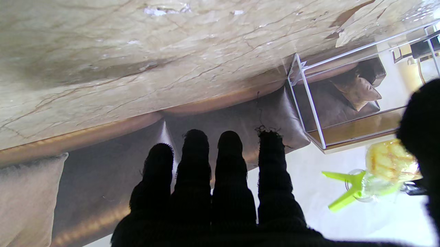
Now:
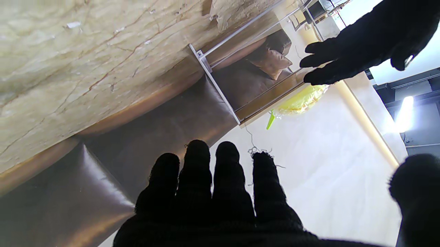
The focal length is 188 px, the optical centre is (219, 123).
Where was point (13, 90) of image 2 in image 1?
[158, 61]
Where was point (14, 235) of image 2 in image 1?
[95, 178]
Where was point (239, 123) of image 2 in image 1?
[320, 147]
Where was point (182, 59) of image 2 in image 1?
[277, 67]
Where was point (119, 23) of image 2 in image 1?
[266, 19]
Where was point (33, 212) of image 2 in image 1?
[113, 165]
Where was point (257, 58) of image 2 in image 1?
[343, 82]
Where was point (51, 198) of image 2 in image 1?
[128, 158]
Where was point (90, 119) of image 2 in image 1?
[178, 101]
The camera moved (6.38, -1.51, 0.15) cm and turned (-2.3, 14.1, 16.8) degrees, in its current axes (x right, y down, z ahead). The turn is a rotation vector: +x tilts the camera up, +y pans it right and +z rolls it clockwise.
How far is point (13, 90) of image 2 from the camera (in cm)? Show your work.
Match in image 1: (158, 61)
Lens distortion: too large to triangulate
Depth ≈ 17.0 cm
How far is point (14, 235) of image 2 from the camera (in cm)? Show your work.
Match in image 1: (95, 178)
Lens distortion: too large to triangulate
Depth ≈ 33.8 cm
